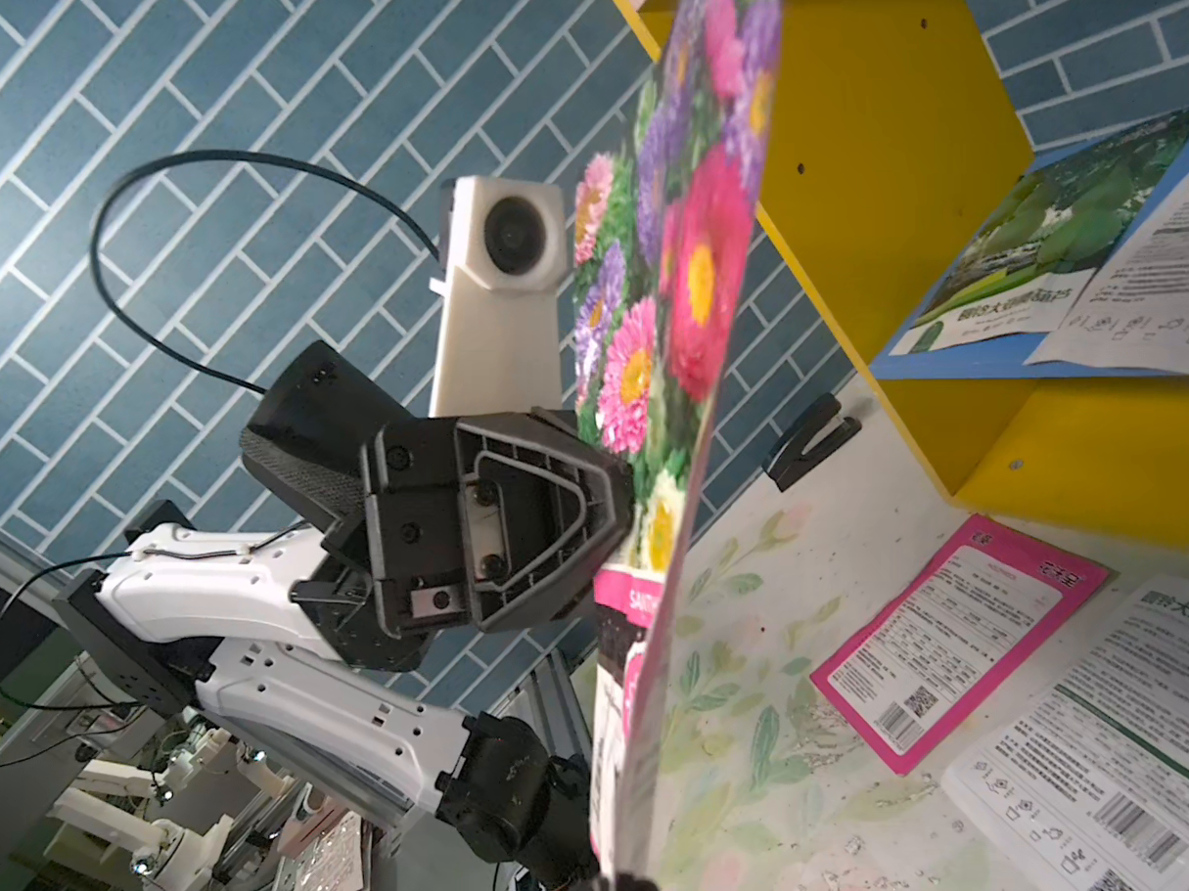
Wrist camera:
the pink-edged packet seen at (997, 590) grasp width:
9.7 cm
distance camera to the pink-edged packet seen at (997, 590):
45.4 cm
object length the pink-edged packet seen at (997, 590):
17.5 cm
